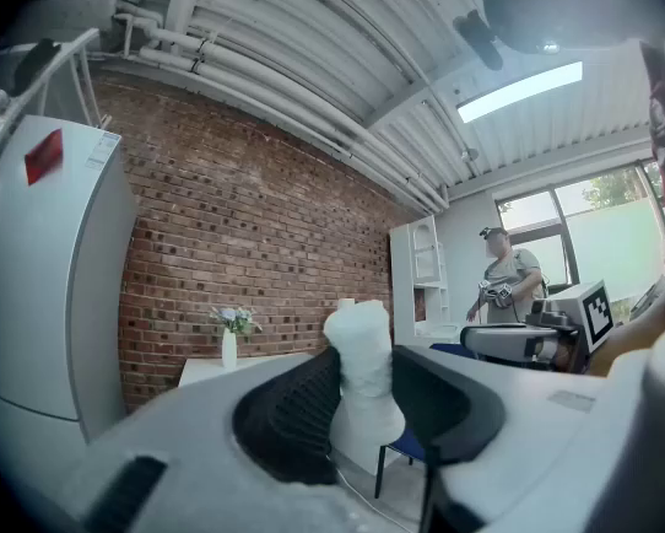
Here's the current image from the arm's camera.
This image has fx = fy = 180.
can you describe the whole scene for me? a gripper with black fingers is in a room with a red brick wall, exposed pipes and a white corrugated ceiling. there's a tall pale fridge on the left and a white vase of flowers on a white surface by the wall. on the right, a person stands near the windows holding some equipment, with a white shelving unit nearby.
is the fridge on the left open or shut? shut
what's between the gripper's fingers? a lumpy white object
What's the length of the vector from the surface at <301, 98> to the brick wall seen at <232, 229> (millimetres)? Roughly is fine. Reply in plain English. In the real scene, the surface at <301, 98> and the brick wall seen at <232, 229> are separated by 1075 millimeters, point to point.
